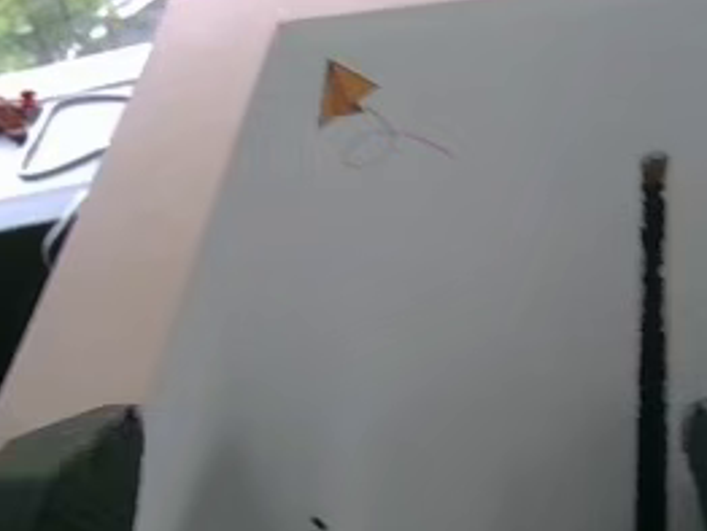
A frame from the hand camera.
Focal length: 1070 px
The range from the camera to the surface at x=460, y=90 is 6 inches.
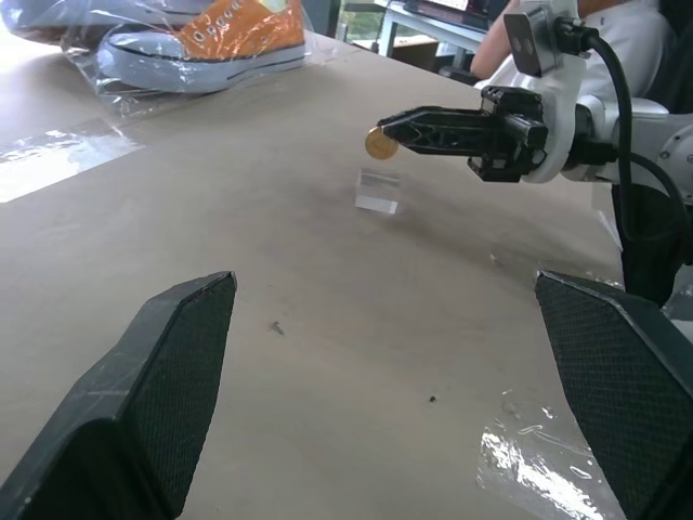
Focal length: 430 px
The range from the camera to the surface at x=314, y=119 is 17 inches.
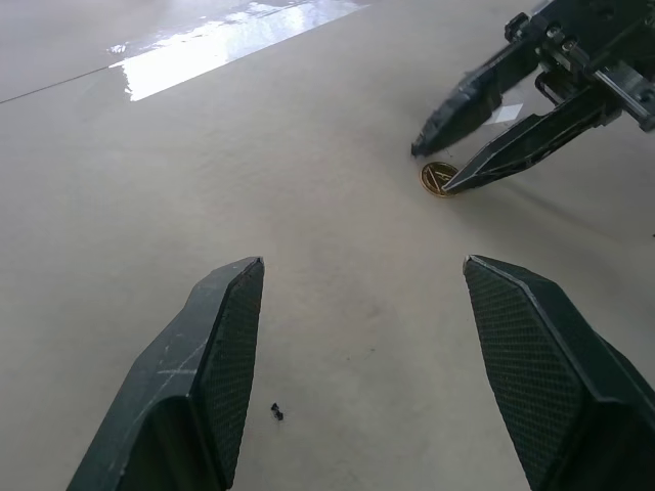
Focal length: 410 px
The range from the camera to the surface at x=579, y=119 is 7 inches.
